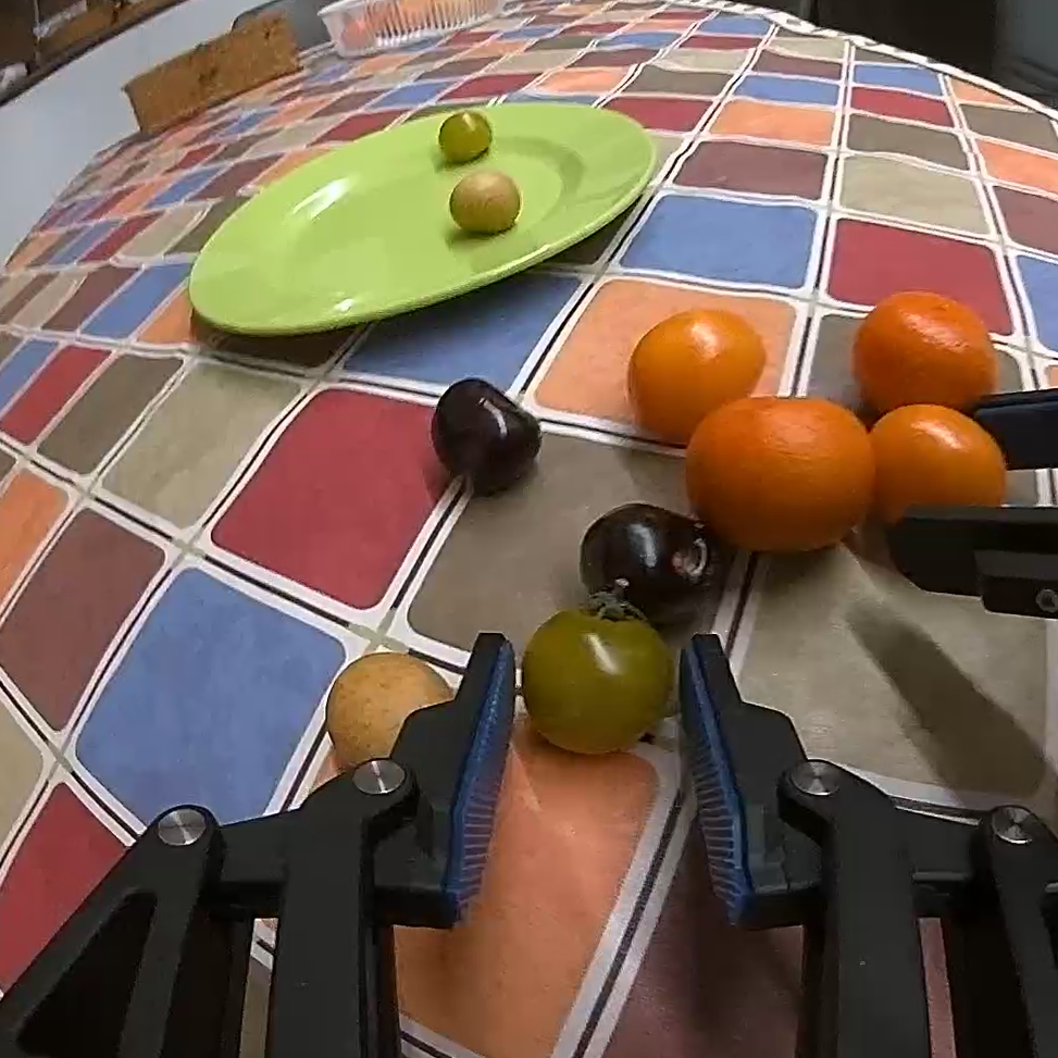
quick depth q: does the green tomato at (594, 679) need to go farther from the cam or closer to the cam to get to the green plate at (352, 237)?
1. farther
2. closer
1.
Would a robot that picked up the tan round fruit at (371, 698) and carried it to the green plate at (352, 237) need to move it farther from the camera or closer to the camera?
1. closer
2. farther
2.
Which side of the image would the green tomato at (594, 679) move toward on its way to the wicker box at (250, 55), the left or the right?
1. right
2. left
2.
Does the green tomato at (594, 679) appear to the left or to the right of the green plate at (352, 237) in the frame?
1. right
2. left
1.
Pick down or up: on screen, which way is the green plate at (352, 237) from the green tomato at (594, 679)?
1. down
2. up
2.
